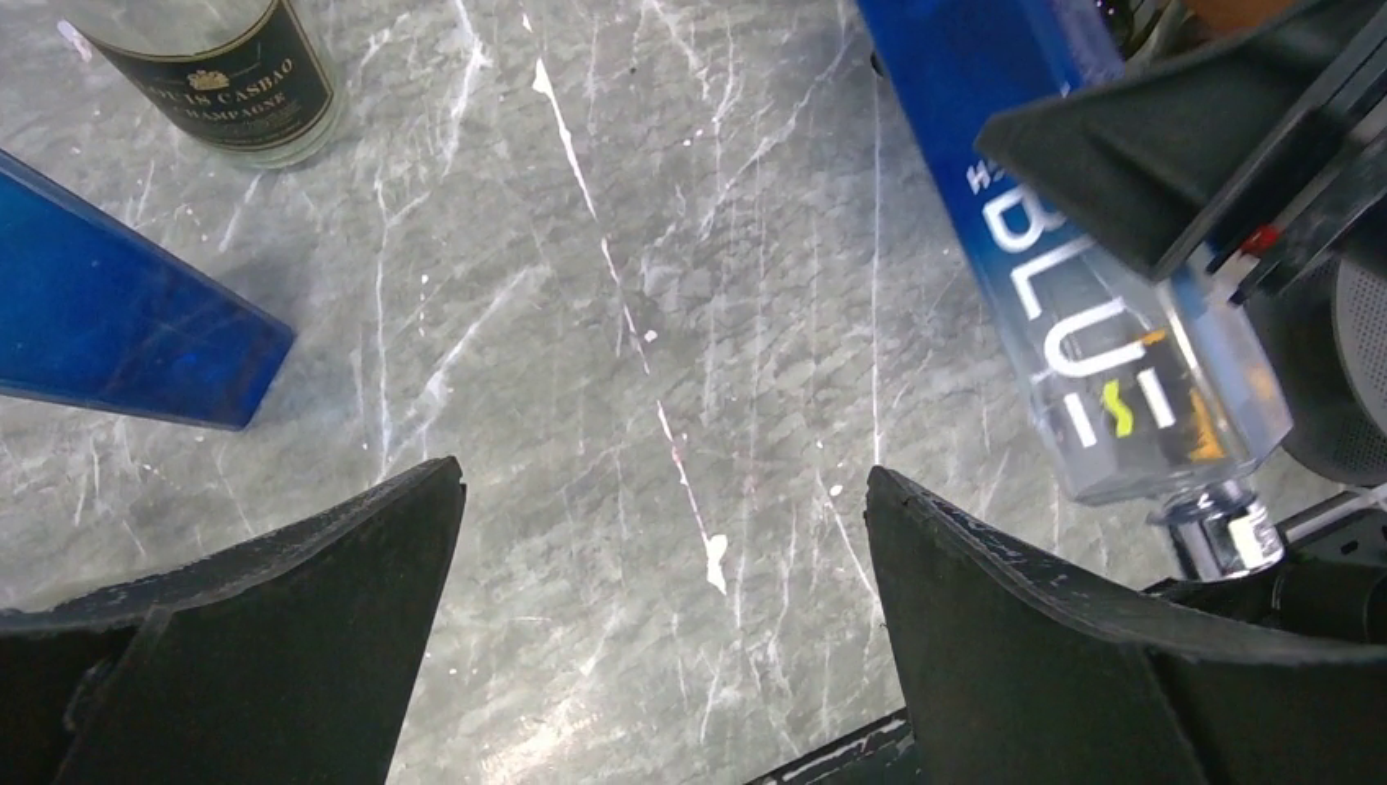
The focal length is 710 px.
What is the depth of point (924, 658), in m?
0.112
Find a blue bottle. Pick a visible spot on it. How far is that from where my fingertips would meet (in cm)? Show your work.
Where the fingertips would meet: pixel (662, 480), depth ≈ 14.9 cm
Blue bottle: pixel (131, 339), depth ≈ 24.0 cm
Forward = object depth - fingertip depth = 24.0 - 14.9 = 9.1 cm
Right of the fingertips ≈ -18.7 cm
Down from the fingertips ≈ -3.7 cm
Total distance = sqrt(forward^2 + right^2 + down^2) = sqrt(9.1^2 + (-18.7)^2 + (-3.7)^2) = 21.1 cm
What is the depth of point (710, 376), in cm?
41.3
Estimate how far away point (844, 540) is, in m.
0.419
